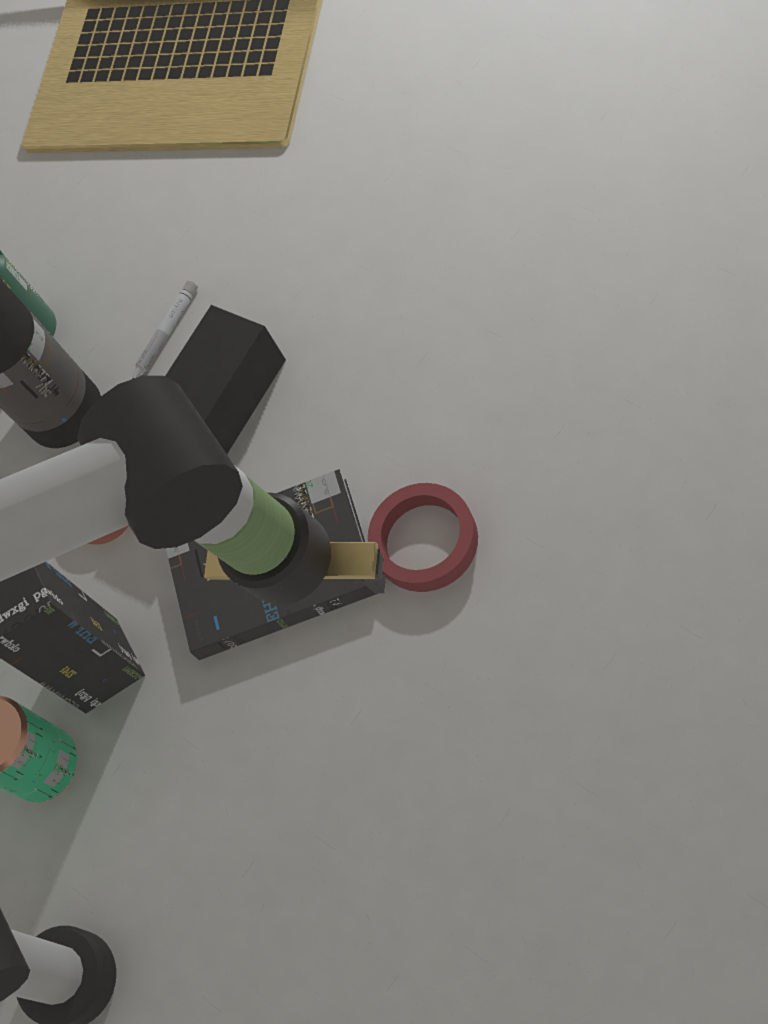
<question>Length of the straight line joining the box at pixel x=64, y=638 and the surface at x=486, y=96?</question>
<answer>about 0.75 meters</answer>
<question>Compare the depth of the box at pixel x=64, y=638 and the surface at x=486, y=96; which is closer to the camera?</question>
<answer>the box at pixel x=64, y=638</answer>
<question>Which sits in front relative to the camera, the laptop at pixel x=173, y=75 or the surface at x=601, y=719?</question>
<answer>the surface at x=601, y=719</answer>
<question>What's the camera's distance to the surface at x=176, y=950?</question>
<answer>about 1.28 meters</answer>
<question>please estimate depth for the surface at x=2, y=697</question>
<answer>about 1.31 meters</answer>
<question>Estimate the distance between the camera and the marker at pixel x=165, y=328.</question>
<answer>about 1.55 meters</answer>
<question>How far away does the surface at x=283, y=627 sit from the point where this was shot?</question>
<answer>about 1.38 meters</answer>
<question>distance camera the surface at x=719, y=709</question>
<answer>about 1.25 meters</answer>
